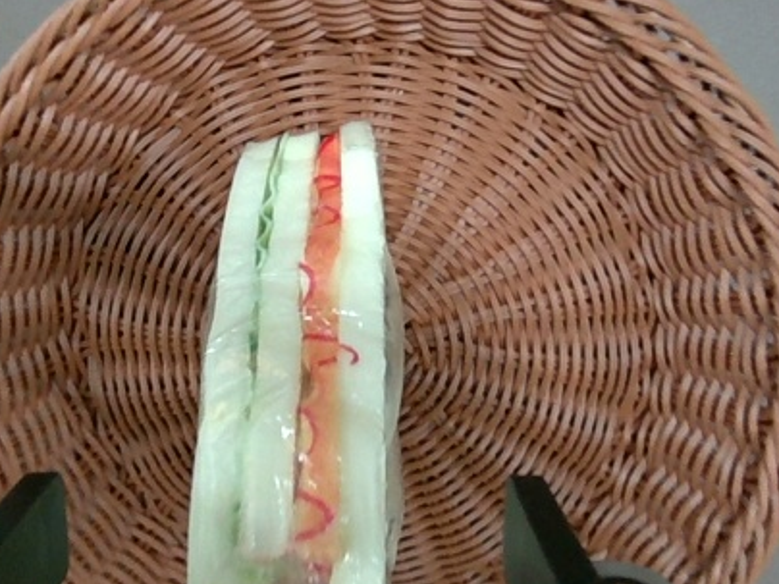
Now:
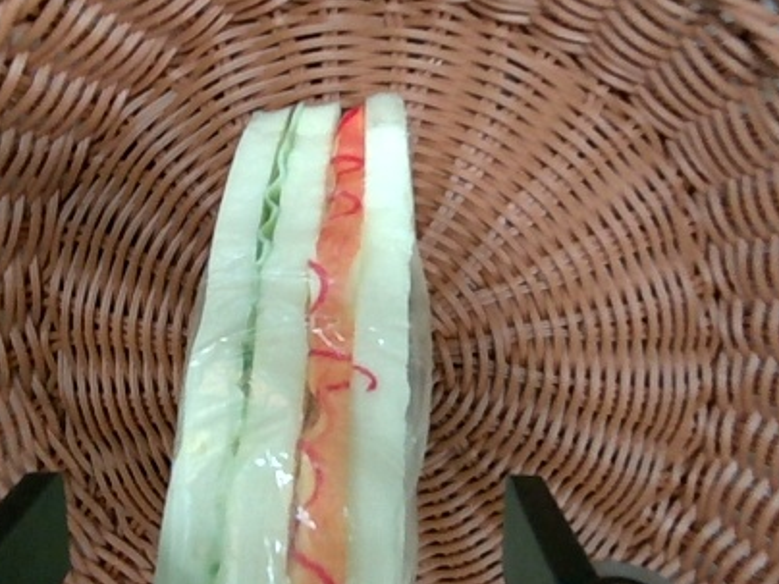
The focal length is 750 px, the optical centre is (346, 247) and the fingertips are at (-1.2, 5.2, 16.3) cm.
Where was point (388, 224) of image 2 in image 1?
[362, 230]
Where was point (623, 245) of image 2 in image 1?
[566, 238]
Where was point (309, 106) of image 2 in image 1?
[293, 136]
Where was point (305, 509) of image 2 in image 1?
[306, 455]
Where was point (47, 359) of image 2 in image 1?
[78, 365]
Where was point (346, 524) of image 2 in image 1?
[338, 467]
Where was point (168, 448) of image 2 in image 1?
[189, 432]
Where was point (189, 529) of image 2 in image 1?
[215, 477]
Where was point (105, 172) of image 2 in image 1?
[122, 200]
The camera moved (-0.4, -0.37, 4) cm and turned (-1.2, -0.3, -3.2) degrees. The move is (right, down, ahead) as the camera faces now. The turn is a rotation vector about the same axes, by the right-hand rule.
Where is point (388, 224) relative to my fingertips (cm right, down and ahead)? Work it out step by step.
In image 1: (362, 230)
Lens distortion: small
Without the rotation = (362, 230) rotated by (1.2, 0.3, 3.2) degrees = (367, 215)
Disparity in x = 367 - 388 = -21 px
Pixels from centre = 367 - 346 = 21 px
Depth = (focal length · move right - pixels from centre · move ahead) / disparity = (750 · (-0.4) - 21 · 4) / (-21) = (-300 - 84) / (-21) = -384 / (-21) = 18.3 cm
Right of the camera = (x - centre x) · depth / focal length = (388 - 346) · 18.3 / 750 = 1.0 cm
Down from the camera = (y - centre y) · depth / focal length = (224 - 247) · 18.3 / 750 = -0.6 cm
From the fingertips = (right, down, depth) - fingertips = (1.0, -0.6, 18.3) - (-1.2, 5.2, 16.3) = (2.2, -5.8, 2.0) cm
Would closing now pinch that exact spot? no
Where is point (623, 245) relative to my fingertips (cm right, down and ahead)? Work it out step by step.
In image 1: (566, 238)
Lens distortion: small
Without the rotation = (566, 238) rotated by (1.2, 0.3, 3.2) degrees = (571, 235)
Disparity in x = 571 - 623 = -52 px
Pixels from centre = 571 - 346 = 225 px
Depth = (focal length · move right - pixels from centre · move ahead) / disparity = (750 · (-0.4) - 225 · 4) / (-52) = (-300 - 900) / (-52) = -1200 / (-52) = 23.1 cm
Right of the camera = (x - centre x) · depth / focal length = (623 - 346) · 23.1 / 750 = 8.5 cm
Down from the camera = (y - centre y) · depth / focal length = (245 - 247) · 23.1 / 750 = -0.1 cm
From the fingertips = (right, down, depth) - fingertips = (8.5, -0.1, 23.1) - (-1.2, 5.2, 16.3) = (9.7, -5.3, 6.8) cm
Would closing now pinch that exact spot? no
